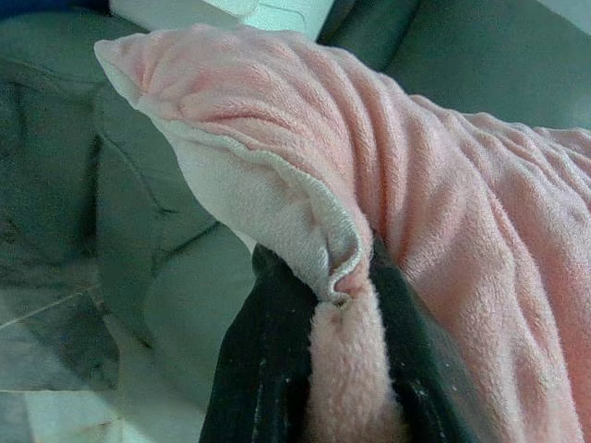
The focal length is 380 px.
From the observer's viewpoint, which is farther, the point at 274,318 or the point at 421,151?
the point at 421,151

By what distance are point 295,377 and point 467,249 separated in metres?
0.053

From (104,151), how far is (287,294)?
1.715 ft

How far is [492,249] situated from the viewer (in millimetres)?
86

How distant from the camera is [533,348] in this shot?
7.7 centimetres

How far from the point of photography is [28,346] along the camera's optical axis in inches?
31.46

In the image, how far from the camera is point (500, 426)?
64 mm

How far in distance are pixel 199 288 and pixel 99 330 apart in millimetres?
497

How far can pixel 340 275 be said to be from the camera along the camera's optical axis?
0.207 ft

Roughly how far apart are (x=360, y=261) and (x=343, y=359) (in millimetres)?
17

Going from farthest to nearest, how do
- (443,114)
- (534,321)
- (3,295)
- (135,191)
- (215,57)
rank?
(3,295)
(135,191)
(443,114)
(215,57)
(534,321)

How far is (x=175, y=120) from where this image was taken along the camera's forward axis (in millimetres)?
101

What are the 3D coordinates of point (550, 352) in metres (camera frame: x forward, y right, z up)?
(0.080, 0.053, -0.028)

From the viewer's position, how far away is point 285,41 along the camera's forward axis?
0.127 metres

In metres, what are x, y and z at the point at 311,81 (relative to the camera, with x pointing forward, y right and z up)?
(0.106, 0.003, 0.040)

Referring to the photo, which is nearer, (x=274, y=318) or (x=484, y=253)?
(x=274, y=318)

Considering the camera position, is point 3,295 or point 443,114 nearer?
point 443,114

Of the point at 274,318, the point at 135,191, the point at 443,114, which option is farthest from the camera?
the point at 135,191

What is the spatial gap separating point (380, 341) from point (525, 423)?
0.121 feet

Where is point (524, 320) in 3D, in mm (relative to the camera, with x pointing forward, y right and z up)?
(82, 49, -22)

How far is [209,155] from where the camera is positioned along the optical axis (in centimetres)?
9.2

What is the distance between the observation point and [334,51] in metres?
0.133

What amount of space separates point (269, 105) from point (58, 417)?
896 mm
